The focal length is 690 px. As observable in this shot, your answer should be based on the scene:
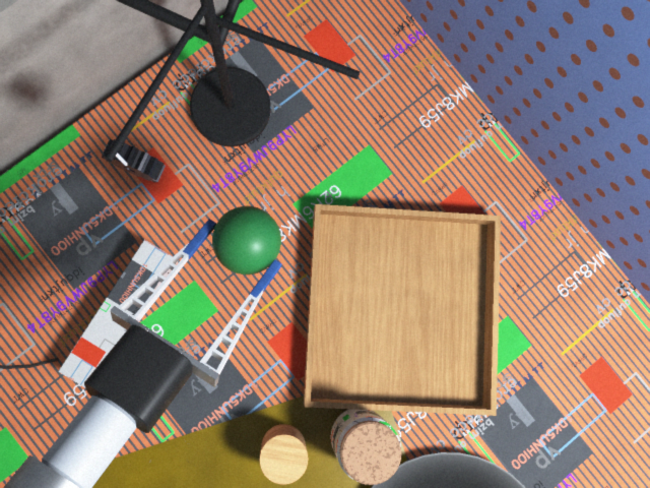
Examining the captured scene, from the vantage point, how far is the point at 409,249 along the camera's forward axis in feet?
2.94

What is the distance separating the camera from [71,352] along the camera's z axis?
82.0 cm

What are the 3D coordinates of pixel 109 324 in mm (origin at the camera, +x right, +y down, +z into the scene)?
(-258, 97, 826)

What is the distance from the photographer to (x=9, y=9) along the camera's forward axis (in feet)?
2.07

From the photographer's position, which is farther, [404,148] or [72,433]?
[404,148]

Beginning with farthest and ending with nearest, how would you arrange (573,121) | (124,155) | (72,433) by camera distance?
(573,121) > (124,155) > (72,433)

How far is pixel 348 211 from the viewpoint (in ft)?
2.83

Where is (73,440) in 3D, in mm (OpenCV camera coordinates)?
(-195, 153, 537)

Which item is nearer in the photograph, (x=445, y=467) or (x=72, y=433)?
(x=72, y=433)

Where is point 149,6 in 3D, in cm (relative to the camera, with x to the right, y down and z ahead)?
(-17.1, -23.1, 67.3)

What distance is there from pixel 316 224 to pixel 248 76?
0.707 feet

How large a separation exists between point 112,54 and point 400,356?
0.51m

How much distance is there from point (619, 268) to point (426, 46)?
0.39 metres

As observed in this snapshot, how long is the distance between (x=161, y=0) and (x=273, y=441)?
52.3 centimetres

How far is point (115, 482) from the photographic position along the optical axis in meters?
0.84

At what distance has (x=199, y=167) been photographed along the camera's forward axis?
2.932ft

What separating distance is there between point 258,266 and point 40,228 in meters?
0.37

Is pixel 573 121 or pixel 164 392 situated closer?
pixel 164 392

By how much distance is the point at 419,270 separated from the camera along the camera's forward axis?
0.89 m

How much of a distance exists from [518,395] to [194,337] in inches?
16.56

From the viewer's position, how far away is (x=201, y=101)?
0.89m

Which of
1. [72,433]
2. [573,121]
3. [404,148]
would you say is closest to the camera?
[72,433]

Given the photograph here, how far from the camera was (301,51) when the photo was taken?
2.035ft
